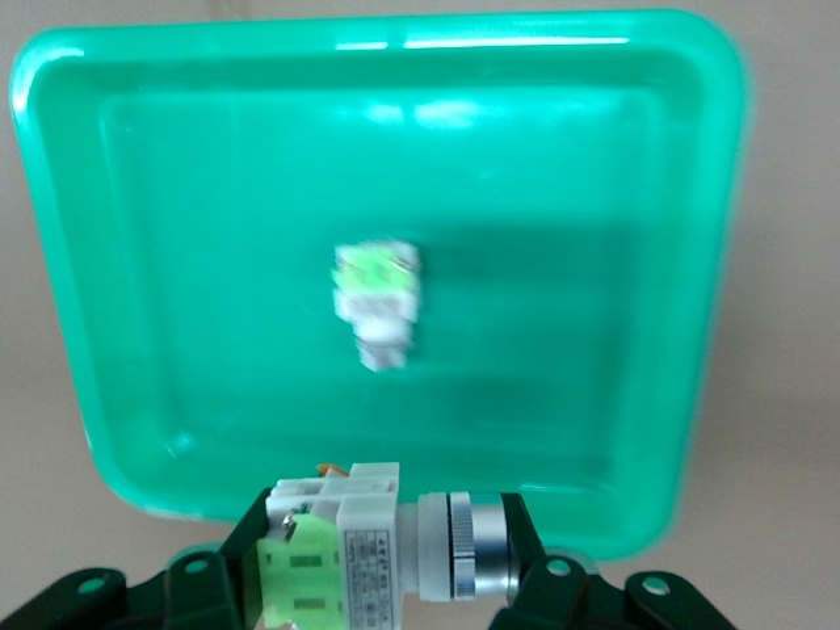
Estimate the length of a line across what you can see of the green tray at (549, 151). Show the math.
Real span ≈ 32.4 cm
Edges: (55, 297), (716, 282)
Span in the image = √((716 - 55)² + (297 - 282)²) = 661 px
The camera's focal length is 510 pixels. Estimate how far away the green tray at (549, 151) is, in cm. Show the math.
Depth = focal length × real span / span in the image = 510 × 32.4 / 661 = 25.0 cm
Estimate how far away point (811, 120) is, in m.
0.22
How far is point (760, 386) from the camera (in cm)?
26.4
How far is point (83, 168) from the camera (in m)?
0.26
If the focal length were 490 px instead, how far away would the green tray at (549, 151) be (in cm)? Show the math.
Depth = focal length × real span / span in the image = 490 × 32.4 / 661 = 24.0 cm
